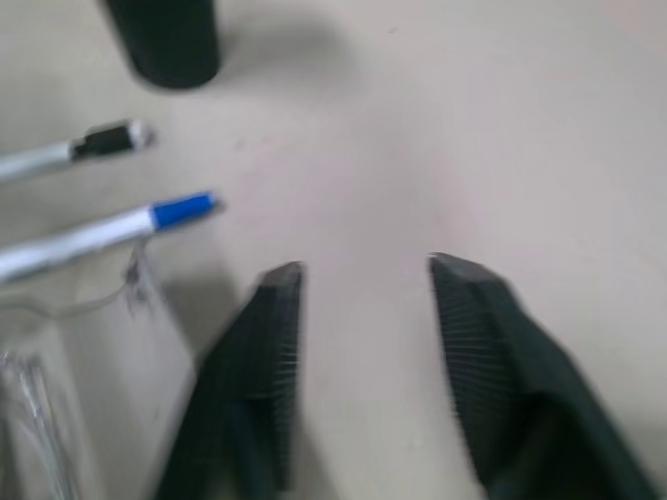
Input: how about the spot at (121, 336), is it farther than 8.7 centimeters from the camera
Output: Yep.
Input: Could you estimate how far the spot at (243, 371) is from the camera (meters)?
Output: 0.063 meters.
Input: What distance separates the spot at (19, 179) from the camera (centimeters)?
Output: 22.7 centimeters.
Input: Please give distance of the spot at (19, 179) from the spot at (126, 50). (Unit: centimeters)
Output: 9.9 centimeters.
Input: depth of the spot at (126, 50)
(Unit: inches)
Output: 9.9 inches.
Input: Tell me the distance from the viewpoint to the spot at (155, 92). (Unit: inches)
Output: 10.5 inches.
